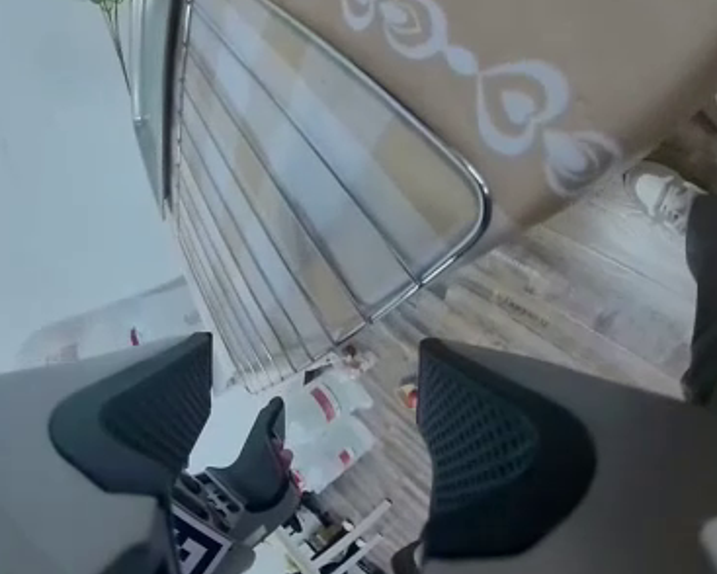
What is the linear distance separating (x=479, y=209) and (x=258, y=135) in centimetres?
10.5

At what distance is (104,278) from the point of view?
692 mm

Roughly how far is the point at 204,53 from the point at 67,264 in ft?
2.713

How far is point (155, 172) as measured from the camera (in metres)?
0.329

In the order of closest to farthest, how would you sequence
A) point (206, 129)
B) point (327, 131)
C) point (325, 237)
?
point (327, 131), point (325, 237), point (206, 129)

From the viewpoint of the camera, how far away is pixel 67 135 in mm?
410

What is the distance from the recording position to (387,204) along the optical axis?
0.083 m

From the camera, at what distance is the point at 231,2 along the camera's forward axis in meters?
0.089

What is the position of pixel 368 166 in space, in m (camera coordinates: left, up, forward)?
(-0.003, 0.035, 0.082)

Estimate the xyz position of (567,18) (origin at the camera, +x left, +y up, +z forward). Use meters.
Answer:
(-0.039, 0.043, 0.033)

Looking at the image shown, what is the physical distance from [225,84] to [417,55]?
0.121m

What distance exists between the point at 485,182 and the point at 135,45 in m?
0.464

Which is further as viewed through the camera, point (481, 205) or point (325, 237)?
point (325, 237)

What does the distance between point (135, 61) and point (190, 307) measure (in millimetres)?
732

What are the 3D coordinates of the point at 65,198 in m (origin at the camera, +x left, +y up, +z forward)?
(0.698, 0.161, 0.489)

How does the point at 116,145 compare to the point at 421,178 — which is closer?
the point at 421,178

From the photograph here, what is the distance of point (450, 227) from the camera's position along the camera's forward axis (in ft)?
0.238

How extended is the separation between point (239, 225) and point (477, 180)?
0.517 ft

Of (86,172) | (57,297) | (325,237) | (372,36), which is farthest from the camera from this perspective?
(57,297)

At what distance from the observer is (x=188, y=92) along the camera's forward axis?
0.163 meters

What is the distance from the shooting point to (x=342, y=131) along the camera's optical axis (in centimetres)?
8.2

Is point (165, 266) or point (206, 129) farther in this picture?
point (165, 266)

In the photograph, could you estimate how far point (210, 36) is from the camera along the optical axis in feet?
0.371
